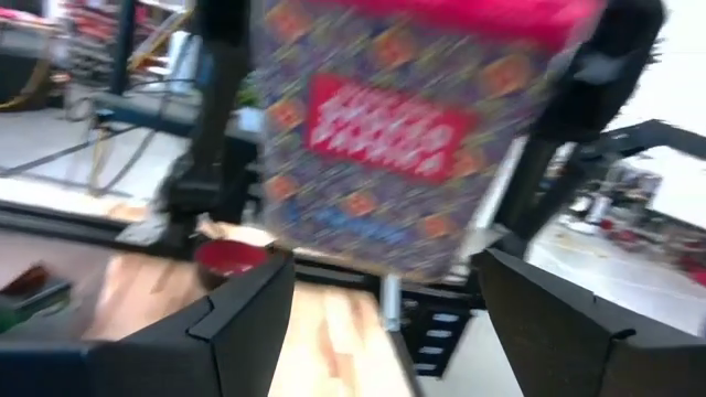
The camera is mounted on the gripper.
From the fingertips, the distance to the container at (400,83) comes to 2.2 in.
